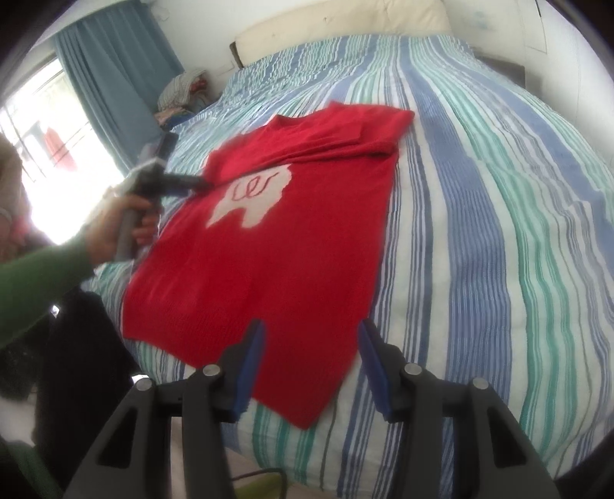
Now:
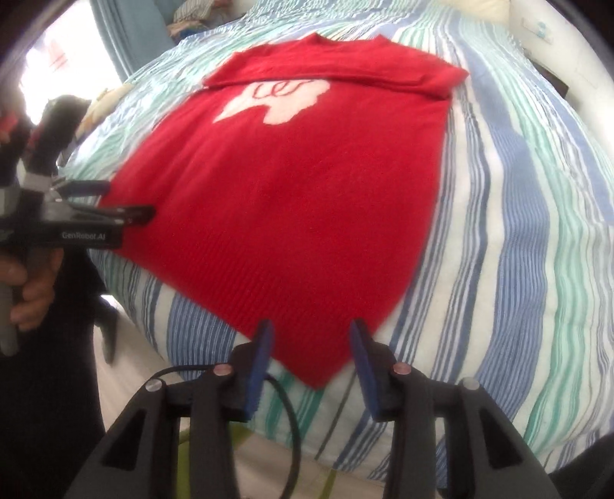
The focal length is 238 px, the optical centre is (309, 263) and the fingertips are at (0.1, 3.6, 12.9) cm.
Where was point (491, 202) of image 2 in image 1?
[435, 246]
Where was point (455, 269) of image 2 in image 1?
[403, 318]
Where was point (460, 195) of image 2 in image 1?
[403, 251]
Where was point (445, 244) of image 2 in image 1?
[391, 299]
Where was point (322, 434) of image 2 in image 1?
[319, 467]
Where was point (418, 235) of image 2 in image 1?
[366, 297]
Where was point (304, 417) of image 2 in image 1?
[303, 453]
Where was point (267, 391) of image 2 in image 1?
[270, 437]
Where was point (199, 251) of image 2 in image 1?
[206, 338]
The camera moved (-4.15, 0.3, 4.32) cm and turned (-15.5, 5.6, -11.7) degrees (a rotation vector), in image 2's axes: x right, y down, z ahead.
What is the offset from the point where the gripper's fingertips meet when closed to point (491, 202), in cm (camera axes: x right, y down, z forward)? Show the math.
In image 1: (435, 246)
Lens distortion: too large to triangulate
Depth by eye ~ 13.4 cm
Right of the camera ~ 13.6 cm
Down from the camera ~ -4.6 cm
From the fingertips = (right, down, depth) - fingertips = (13.6, -4.6, 13.4) - (0.1, 3.6, 12.9) = (13.5, -8.2, 0.5) cm
Between the fingers? no
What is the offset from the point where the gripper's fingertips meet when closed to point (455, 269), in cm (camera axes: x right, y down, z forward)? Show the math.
In image 1: (403, 318)
Lens distortion: too large to triangulate
Depth by eye ~ 12.5 cm
Right of the camera ~ 8.9 cm
Down from the camera ~ 0.3 cm
From the fingertips = (right, down, depth) - fingertips = (8.9, 0.3, 12.5) - (0.1, 3.6, 12.9) = (8.8, -3.3, -0.4) cm
Between the fingers? no
